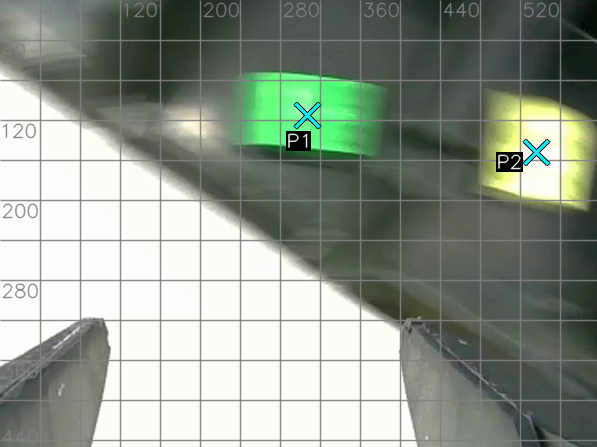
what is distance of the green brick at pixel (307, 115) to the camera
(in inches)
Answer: ~10.5 inches.
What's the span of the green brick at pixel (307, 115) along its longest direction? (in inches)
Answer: ~2.6 inches.
